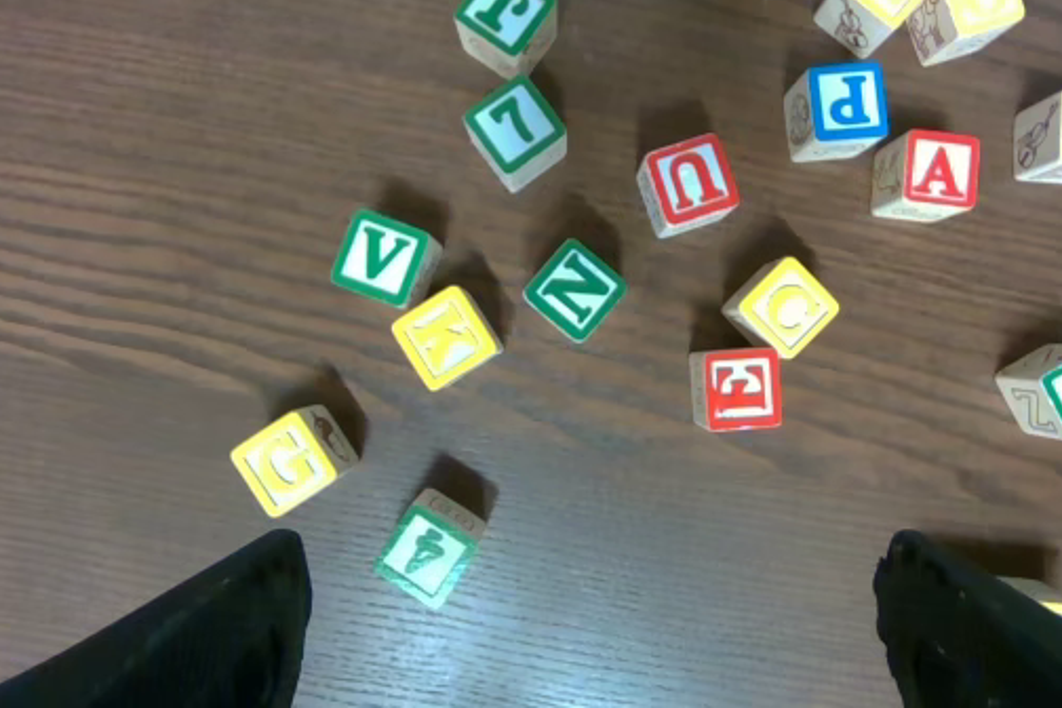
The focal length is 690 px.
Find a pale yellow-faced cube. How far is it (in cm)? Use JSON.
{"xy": [445, 336], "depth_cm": 25.8}
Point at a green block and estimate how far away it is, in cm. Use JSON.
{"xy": [576, 289], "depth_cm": 26.0}
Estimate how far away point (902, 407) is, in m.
0.29
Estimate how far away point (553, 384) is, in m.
0.29
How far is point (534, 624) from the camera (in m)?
0.29
